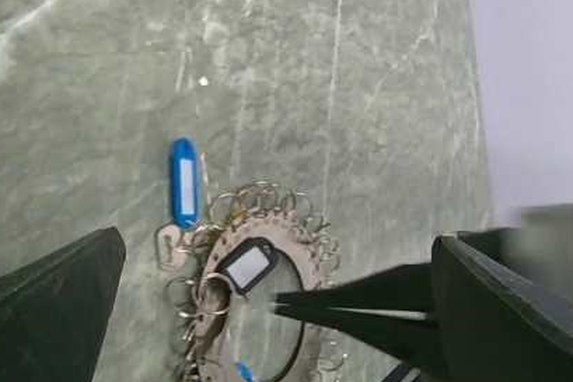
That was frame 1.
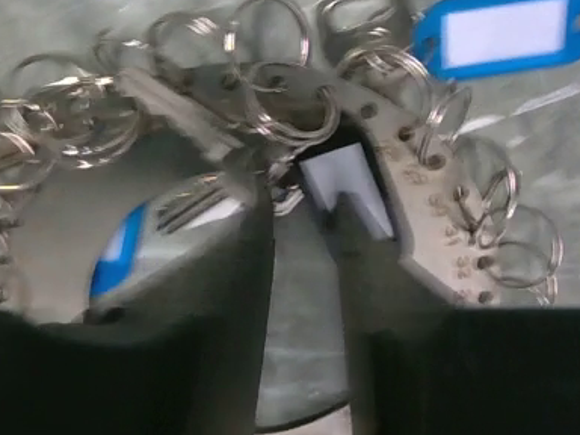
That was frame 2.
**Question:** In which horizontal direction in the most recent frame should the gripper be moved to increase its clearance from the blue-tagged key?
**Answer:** left

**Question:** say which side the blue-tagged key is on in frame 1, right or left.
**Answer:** left

